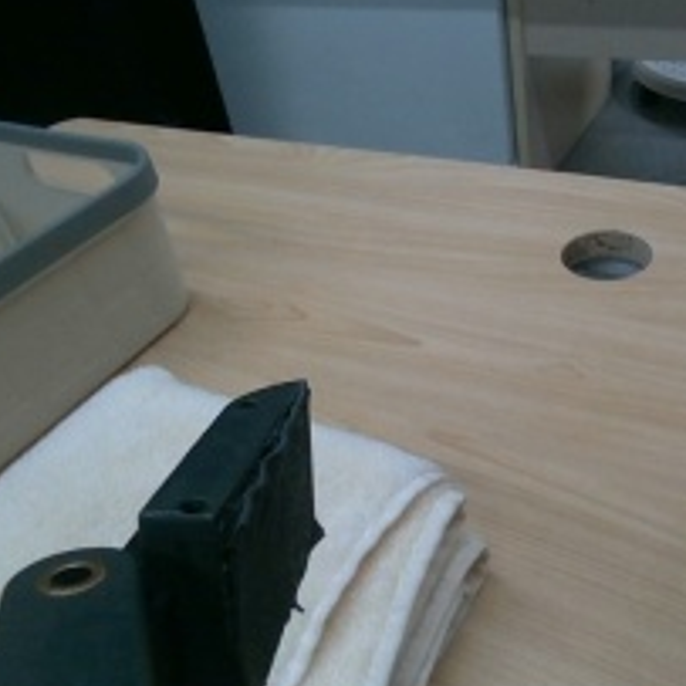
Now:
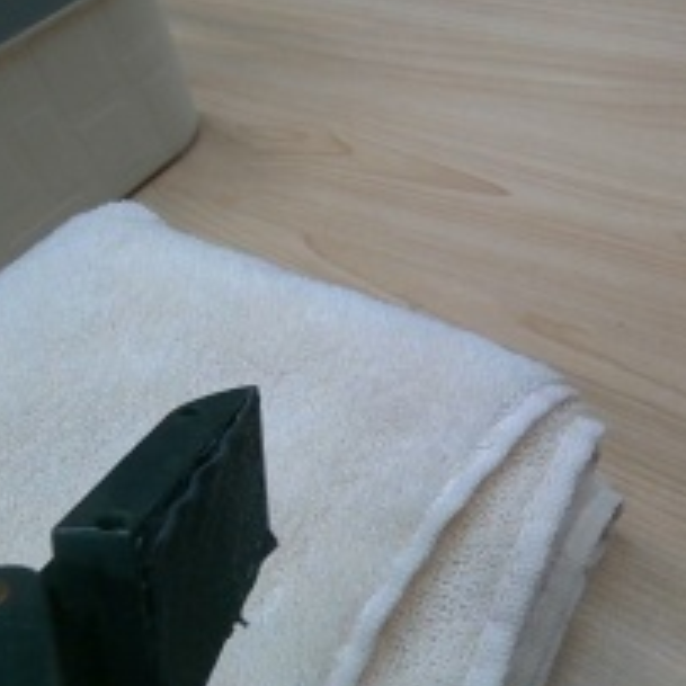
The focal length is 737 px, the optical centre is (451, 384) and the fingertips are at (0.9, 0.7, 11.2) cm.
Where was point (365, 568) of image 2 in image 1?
[316, 585]
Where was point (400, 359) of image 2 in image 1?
[337, 461]
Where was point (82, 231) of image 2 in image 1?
[123, 388]
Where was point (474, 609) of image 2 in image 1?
[382, 606]
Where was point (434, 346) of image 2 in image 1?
[358, 451]
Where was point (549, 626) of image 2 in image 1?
[436, 625]
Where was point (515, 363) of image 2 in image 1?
[408, 459]
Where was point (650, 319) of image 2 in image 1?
[517, 429]
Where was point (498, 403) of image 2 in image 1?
[397, 484]
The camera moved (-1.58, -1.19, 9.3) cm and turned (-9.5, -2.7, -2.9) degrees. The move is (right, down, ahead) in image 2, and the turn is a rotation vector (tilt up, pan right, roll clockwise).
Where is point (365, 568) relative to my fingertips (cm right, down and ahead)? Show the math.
In image 1: (316, 585)
Lens distortion: small
With the camera's turn undone = (316, 585) rotated by (9.5, 2.7, 2.9) degrees = (349, 451)
Disparity in y = 451 − 568 = -117 px
Pixels from centre = 451 − 384 = 67 px
Depth = (focal length × move down − pixels from centre × move ahead) ÷ disparity = (737 × (-1.19) − 67 × 9.3) ÷ (-117) = (-877.03 − 623.1) ÷ (-117) = -1500.13 ÷ (-117) = 12.8 cm
Right of the camera = (x − centre x) × depth ÷ focal length = (365 − 451) × 12.8 ÷ 737 = -1.5 cm
Down from the camera = (y − centre y) × depth ÷ focal length = (568 − 384) × 12.8 ÷ 737 = 3.2 cm
From the fingertips = (right, down, depth) − fingertips = (-1.5, 3.2, 12.8) − (0.9, 0.7, 11.2) = (-2.4, 2.5, 1.6) cm
Between the fingers? no
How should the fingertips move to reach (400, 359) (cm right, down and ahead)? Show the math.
In image 1: (337, 461)
Lens distortion: small
With the camera's turn undone = (337, 461) rotated by (9.5, 2.7, 2.9) degrees = (372, 333)
Disparity in x = 372 − 400 = -28 px
Pixels from centre = 372 − 451 = -79 px
Depth = (focal length × move right − pixels from centre × move ahead) ÷ disparity = (737 × (-1.58) − (-79) × 9.3) ÷ (-28) = (-1164.46 − (-734.7)) ÷ (-28) = -429.76 ÷ (-28) = 15.3 cm
Right of the camera = (x − centre x) × depth ÷ focal length = (400 − 451) × 15.3 ÷ 737 = -1.1 cm
Down from the camera = (y − centre y) × depth ÷ focal length = (359 − 384) × 15.3 ÷ 737 = -0.5 cm
From the fingertips = (right, down, depth) − fingertips = (-1.1, -0.5, 15.3) − (0.9, 0.7, 11.2) = (-2.0, -1.2, 4.1) cm
Between the fingers? no
